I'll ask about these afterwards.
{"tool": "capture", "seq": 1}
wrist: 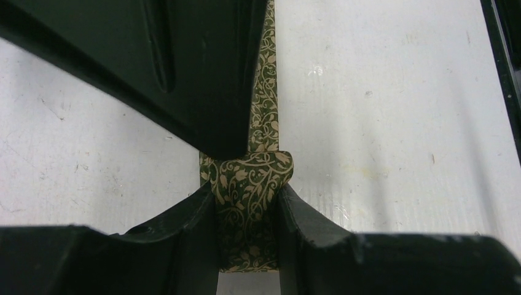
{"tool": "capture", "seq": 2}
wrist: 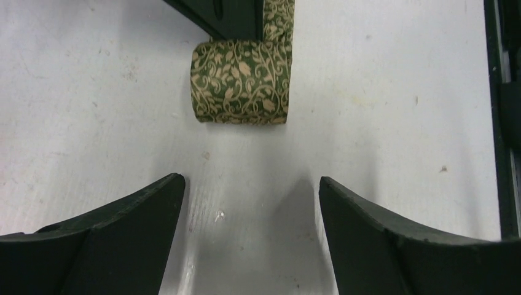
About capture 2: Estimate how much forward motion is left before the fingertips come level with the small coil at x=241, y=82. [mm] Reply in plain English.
About 28 millimetres along the axis.
